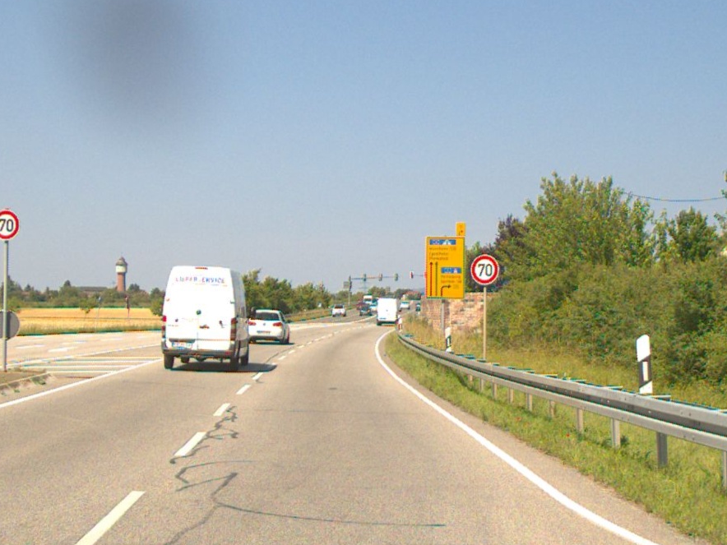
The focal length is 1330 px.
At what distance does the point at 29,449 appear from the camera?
1460 cm

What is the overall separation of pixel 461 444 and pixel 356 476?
3781mm

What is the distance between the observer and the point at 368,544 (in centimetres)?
891

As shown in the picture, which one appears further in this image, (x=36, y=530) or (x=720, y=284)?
(x=720, y=284)

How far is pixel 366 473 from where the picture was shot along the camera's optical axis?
505 inches

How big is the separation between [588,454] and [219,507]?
495cm

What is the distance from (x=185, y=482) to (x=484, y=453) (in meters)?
4.31

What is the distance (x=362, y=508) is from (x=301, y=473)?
2.25 metres

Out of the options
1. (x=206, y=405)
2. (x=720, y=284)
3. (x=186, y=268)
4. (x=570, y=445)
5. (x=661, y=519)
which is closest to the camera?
(x=661, y=519)

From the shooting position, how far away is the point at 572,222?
4728 centimetres

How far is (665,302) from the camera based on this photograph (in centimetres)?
2819

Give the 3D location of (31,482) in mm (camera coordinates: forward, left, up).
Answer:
(11653, 2915, -1766)

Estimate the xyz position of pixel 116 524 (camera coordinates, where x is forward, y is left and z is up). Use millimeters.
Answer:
(9636, 1796, -1741)

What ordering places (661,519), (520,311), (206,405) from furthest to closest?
(520,311) → (206,405) → (661,519)

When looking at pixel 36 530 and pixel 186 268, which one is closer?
pixel 36 530

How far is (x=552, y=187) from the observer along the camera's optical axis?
1915 inches

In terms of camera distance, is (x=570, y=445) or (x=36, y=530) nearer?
(x=36, y=530)

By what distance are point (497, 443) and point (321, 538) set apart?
24.5ft

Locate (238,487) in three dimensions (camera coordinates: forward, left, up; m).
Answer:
(11.61, 1.09, -1.80)

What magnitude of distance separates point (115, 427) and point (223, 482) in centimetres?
610

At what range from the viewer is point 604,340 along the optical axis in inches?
1374

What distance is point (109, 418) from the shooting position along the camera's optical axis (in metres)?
19.2

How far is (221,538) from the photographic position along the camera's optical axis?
899 cm
